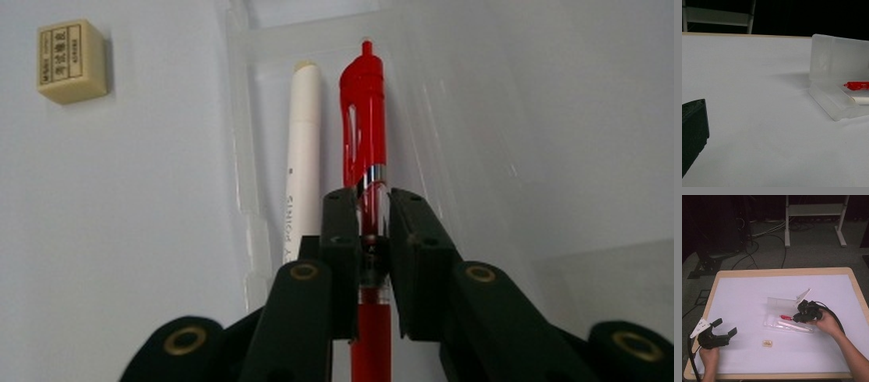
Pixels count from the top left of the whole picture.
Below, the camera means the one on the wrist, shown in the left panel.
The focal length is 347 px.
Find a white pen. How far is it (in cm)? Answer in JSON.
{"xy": [304, 151], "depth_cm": 13.3}
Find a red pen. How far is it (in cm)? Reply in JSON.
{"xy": [363, 104], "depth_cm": 9.7}
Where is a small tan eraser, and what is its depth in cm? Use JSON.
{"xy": [70, 60], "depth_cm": 14.8}
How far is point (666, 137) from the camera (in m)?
0.14
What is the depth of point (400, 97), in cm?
15.2
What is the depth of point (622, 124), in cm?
14.4
